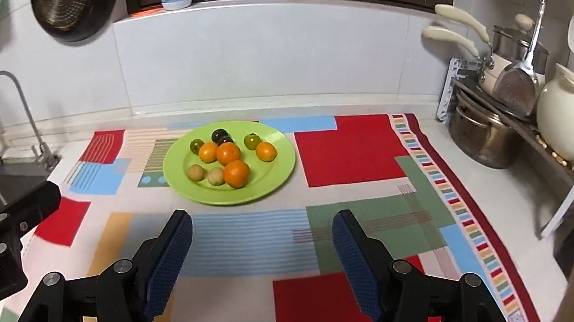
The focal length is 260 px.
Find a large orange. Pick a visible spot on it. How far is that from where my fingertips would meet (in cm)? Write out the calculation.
Where the fingertips would meet: pixel (265, 215), depth ≈ 12.9 cm
Large orange: pixel (236, 174), depth ≈ 37.0 cm
Ahead = object depth − fingertip depth = 37.0 − 12.9 = 24.1 cm
Right of the fingertips ≈ -3.9 cm
Down from the fingertips ≈ 0.8 cm
Straight-line distance = √(ahead² + right² + down²) = √(24.1² + (-3.9)² + 0.8²) = 24.4 cm
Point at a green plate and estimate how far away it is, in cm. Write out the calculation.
Position in the image: (269, 176)
Edge pixels: (163, 163), (294, 163)
Apparent size = 294 − 163 = 131 px
True size ≈ 21.6 cm
Distance from the camera = focal length × true size / apparent size = 260 × 21.6 / 131 = 42.9 cm
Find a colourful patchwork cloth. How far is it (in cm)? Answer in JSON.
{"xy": [262, 320], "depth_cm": 22.6}
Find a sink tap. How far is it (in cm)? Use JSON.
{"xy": [45, 158], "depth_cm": 44.0}
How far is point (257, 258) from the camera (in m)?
0.293
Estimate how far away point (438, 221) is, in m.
0.314
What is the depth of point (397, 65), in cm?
49.6
